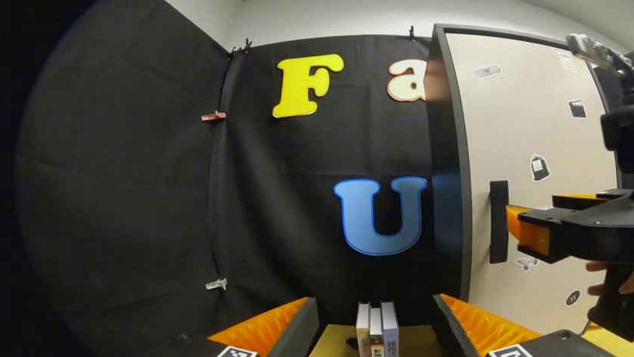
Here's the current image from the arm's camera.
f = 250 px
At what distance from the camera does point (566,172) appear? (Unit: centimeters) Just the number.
24.1
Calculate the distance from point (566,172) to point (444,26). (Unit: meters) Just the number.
0.408
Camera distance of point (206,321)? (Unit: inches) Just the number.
26.8
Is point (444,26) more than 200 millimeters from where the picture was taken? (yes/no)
yes
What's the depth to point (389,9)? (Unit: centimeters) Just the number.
88.7
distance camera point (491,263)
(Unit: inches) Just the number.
10.4
